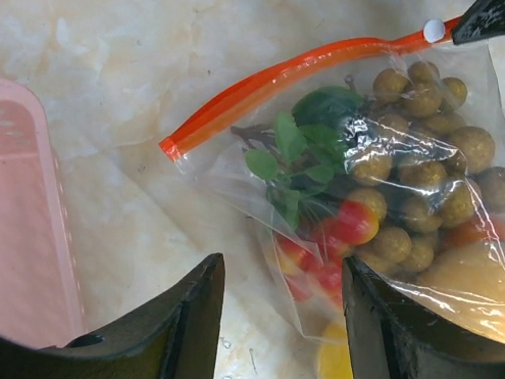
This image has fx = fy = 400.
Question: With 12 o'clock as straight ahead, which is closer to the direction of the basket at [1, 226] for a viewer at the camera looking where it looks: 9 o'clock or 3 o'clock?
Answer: 9 o'clock.

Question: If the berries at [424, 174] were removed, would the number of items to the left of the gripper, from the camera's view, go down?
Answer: No.

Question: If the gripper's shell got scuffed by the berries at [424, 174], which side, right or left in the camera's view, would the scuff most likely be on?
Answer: Right.

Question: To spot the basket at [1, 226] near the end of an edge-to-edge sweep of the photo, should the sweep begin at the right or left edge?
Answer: Right.

